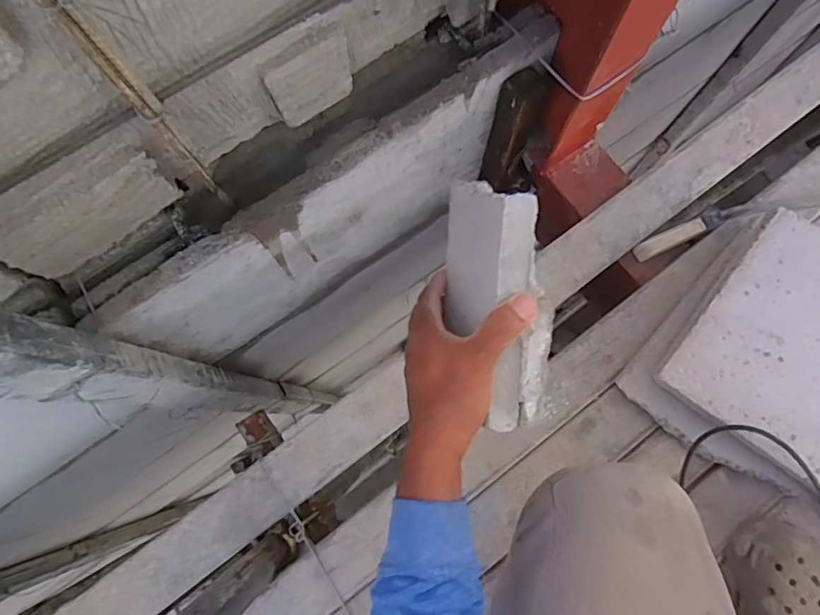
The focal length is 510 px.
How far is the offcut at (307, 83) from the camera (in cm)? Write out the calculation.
Edge pixels: (264, 85), (347, 41)
Real size ~ 10.6 cm
Size in pixels = sqrt((347 - 264)**2 + (85 - 41)**2) = 94 px
Distance = focal length * real size / size in pixels = 510 * 10.6 / 94 = 57.5 cm
